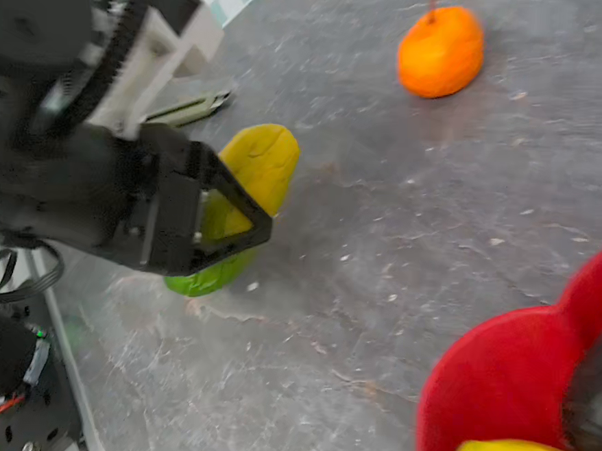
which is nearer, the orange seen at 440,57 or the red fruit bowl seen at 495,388 That's the red fruit bowl.
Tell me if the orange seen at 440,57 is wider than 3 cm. yes
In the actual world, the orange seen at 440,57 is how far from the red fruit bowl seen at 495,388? Roughly 227 mm.
